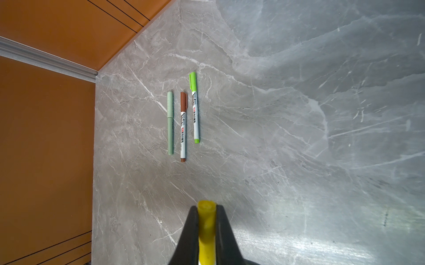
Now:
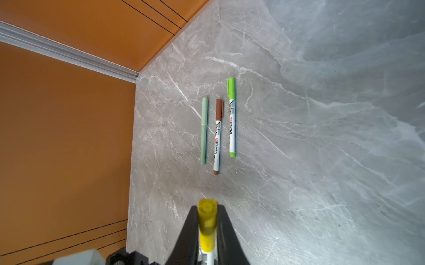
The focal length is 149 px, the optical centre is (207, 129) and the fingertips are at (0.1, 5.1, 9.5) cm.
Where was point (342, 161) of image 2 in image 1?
[277, 133]
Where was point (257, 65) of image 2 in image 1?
[214, 61]
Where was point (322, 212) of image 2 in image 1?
[266, 175]
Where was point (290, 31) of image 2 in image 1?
[238, 33]
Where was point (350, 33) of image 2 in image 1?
[278, 35]
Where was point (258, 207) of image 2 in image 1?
[220, 183]
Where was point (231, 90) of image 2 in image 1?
[193, 84]
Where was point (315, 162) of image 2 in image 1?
[260, 137]
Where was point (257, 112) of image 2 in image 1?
[216, 101]
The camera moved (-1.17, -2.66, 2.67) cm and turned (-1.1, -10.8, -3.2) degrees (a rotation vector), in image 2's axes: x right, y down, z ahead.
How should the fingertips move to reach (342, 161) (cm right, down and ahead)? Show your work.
Same point in image 1: (277, 133)
Lens distortion: small
Without the rotation = (277, 133) rotated by (1.1, 10.8, 3.2) degrees = (315, 136)
Disparity in x = 315 - 342 = -27 px
Pixels from centre = 315 - 207 = 108 px
Depth = (focal length · move right - pixels from centre · move ahead) / disparity = (149 · (-1.17) - 108 · 2.67) / (-27) = (-174.33 - 288.36) / (-27) = -462.69 / (-27) = 17.1 cm
Right of the camera ≈ 15.5 cm
Down from the camera ≈ 3.5 cm
Offset = (right, down, depth) - fingertips = (15.5, 3.5, 17.1) - (0.1, 5.1, 9.5) = (15.4, -1.6, 7.6) cm
Between the fingers? no
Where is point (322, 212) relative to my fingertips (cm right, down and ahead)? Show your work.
Same point in image 1: (266, 175)
Lens distortion: small
Without the rotation = (266, 175) rotated by (1.1, 10.8, 3.2) degrees = (298, 181)
Disparity in y = 181 - 212 = -31 px
Pixels from centre = 181 - 129 = 52 px
Depth = (focal length · move down - pixels from centre · move ahead) / disparity = (149 · (-2.66) - 52 · 2.67) / (-31) = (-396.34 - 138.84) / (-31) = -535.18 / (-31) = 17.3 cm
Right of the camera ≈ 13.3 cm
Down from the camera ≈ 9.0 cm
Offset = (right, down, depth) - fingertips = (13.3, 9.0, 17.3) - (0.1, 5.1, 9.5) = (13.2, 3.9, 7.8) cm
Between the fingers? no
